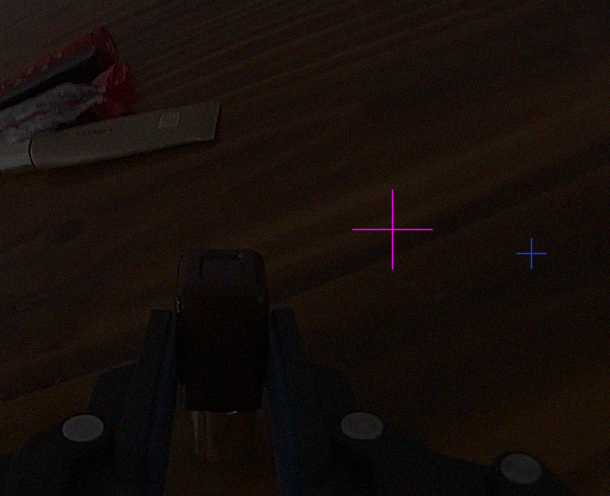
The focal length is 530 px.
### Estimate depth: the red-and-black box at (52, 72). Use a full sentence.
From the viewpoint of this photo, the red-and-black box at (52, 72) is 11.0 inches away.

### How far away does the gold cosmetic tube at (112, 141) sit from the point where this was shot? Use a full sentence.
The depth of the gold cosmetic tube at (112, 141) is 9.8 inches.

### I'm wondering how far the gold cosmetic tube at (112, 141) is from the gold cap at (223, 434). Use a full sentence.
Going straight from the gold cap at (223, 434) to the gold cosmetic tube at (112, 141) covers 6.7 inches.

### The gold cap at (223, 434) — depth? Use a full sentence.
The camera sees the gold cap at (223, 434) at a depth of 5.4 inches.

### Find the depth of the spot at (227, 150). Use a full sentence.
The camera sees the spot at (227, 150) at a depth of 9.2 inches.

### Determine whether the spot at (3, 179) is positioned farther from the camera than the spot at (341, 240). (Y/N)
Y

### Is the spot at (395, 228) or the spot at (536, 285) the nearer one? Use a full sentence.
Of the spot at (395, 228) and the spot at (536, 285), the one in front from the camera's view is the spot at (536, 285).

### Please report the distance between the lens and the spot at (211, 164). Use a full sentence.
The estimated depth of the spot at (211, 164) from the camera is 9.1 inches.

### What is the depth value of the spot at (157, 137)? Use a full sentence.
The z-distance from the camera to the spot at (157, 137) is 9.6 inches.

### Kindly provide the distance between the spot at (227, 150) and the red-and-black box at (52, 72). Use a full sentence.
The Euclidean distance from the spot at (227, 150) to the red-and-black box at (52, 72) measures 5.4 inches.

